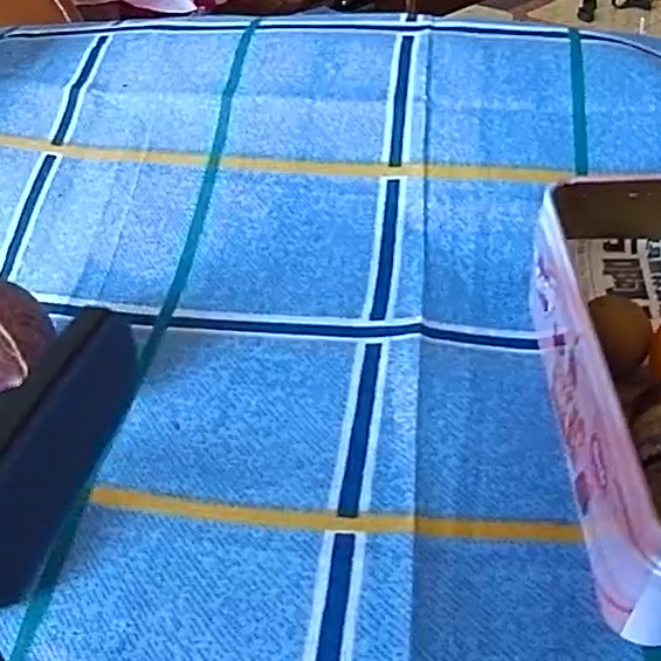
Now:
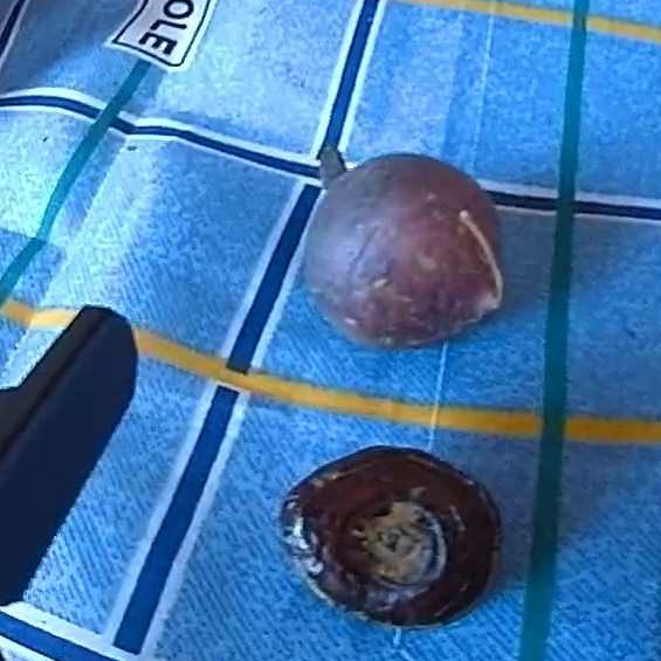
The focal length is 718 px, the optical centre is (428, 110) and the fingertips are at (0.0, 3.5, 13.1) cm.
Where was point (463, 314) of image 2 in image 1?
[1, 392]
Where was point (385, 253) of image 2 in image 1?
out of view
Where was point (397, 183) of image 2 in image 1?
out of view
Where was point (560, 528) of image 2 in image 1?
[64, 567]
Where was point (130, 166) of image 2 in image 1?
out of view
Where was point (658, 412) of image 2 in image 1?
[170, 489]
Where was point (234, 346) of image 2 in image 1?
out of view
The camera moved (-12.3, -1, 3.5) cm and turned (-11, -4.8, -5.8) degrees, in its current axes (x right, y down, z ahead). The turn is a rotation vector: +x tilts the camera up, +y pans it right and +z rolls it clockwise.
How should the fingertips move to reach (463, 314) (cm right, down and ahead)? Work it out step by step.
In image 1: (1, 392)
Lens distortion: too large to triangulate
Depth by eye ≈ 15.7 cm
Right of the camera = (x - centre x) * depth / focal length = (463 - 428) * 15.7 / 718 = 0.8 cm
Down from the camera = (y - centre y) * depth / focal length = (314 - 110) * 15.7 / 718 = 4.5 cm
From the fingertips = (right, down, depth) - fingertips = (0.8, 4.5, 15.7) - (0.0, 3.5, 13.1) = (0.8, 1.0, 2.6) cm
Between the fingers? no
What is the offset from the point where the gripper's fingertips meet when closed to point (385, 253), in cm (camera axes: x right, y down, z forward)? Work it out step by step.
In image 1: out of view, so can't triangulate
Depth by eye ≈ 15.1 cm
Right of the camera = (x - centre x) * depth / focal length = (385 - 428) * 15.1 / 718 = -0.9 cm
Down from the camera = (y - centre y) * depth / focal length = (253 - 110) * 15.1 / 718 = 3.0 cm
From the fingertips = (right, down, depth) - fingertips = (-0.9, 3.0, 15.1) - (0.0, 3.5, 13.1) = (-0.9, -0.5, 2.0) cm
Between the fingers? no
